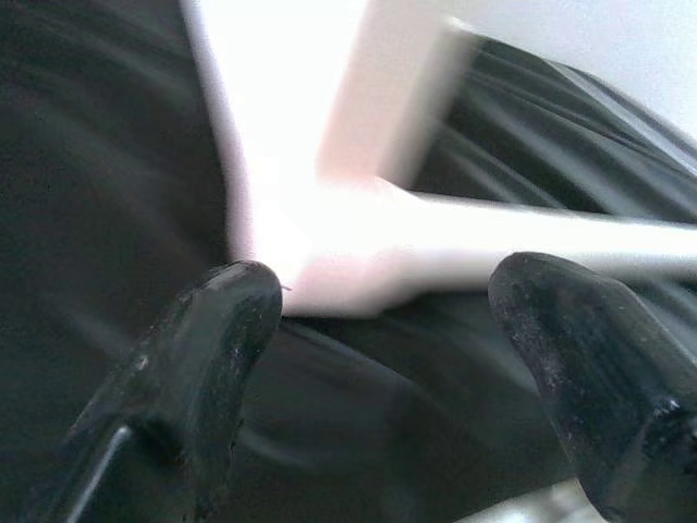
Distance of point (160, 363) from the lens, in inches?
2.4 inches
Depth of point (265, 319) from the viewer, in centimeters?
9.0 centimeters
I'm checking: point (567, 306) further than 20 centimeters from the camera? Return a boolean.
false
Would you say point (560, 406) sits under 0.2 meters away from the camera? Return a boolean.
true
